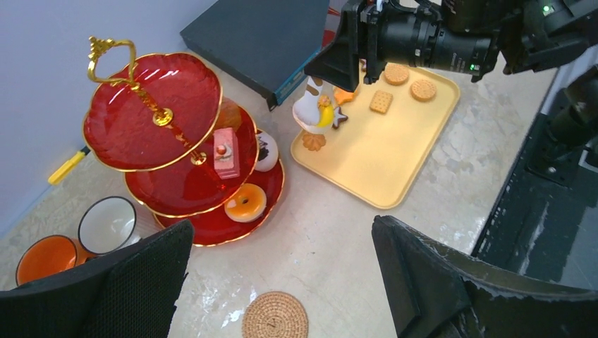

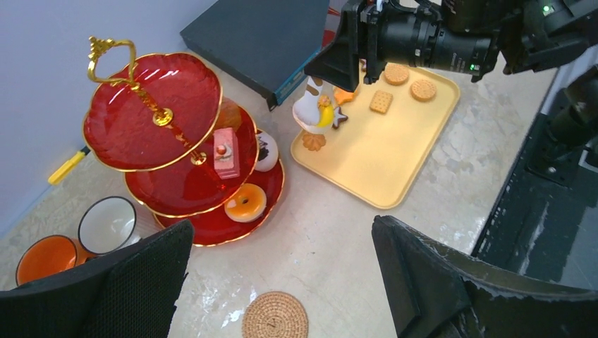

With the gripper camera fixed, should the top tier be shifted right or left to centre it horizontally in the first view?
Right.
